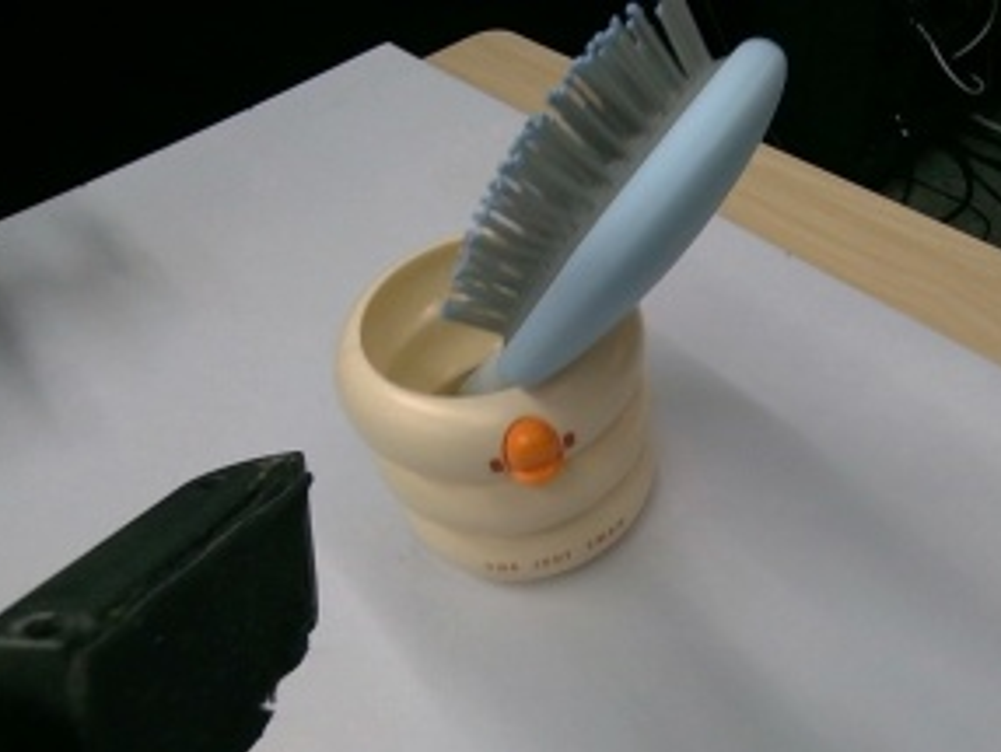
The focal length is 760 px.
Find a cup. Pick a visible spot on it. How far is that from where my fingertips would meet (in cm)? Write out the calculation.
Where the fingertips would meet: at (668, 464), depth ≈ 11.2 cm
Cup: at (519, 463), depth ≈ 22.2 cm
Forward = object depth - fingertip depth = 22.2 - 11.2 = 11.0 cm
Right of the fingertips ≈ -3.5 cm
Down from the fingertips ≈ 0.6 cm
Straight-line distance = √(forward² + right² + down²) = √(11.0² + (-3.5)² + 0.6²) = 11.6 cm
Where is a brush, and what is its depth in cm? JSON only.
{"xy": [628, 162], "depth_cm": 14.6}
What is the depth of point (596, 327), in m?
0.171
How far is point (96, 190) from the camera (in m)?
0.504
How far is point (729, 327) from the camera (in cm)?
36.5
